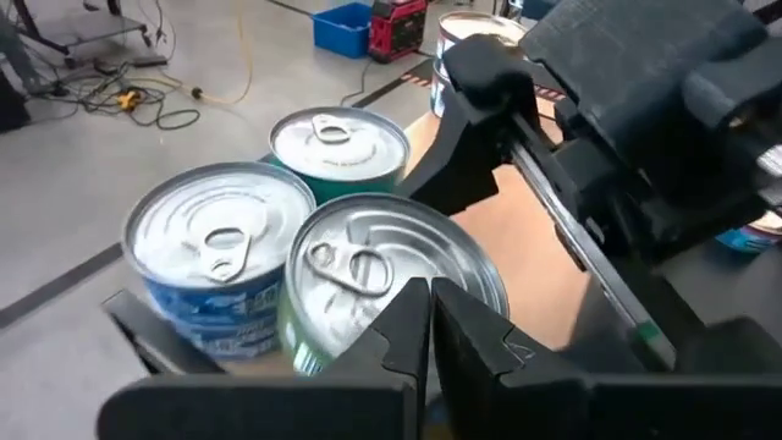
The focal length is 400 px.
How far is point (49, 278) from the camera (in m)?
1.37
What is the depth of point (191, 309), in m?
0.17
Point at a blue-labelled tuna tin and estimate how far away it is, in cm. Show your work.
Pixel: (213, 224)
Opposite edges: (179, 326), (239, 163)
Size in pixels = sqrt((239 - 179)^2 + (326 - 163)^2) = 174 px
Actual size ≈ 8.9 cm
Depth = focal length * actual size / size in pixels = 400 * 8.9 / 174 = 20.5 cm
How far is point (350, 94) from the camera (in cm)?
250.6
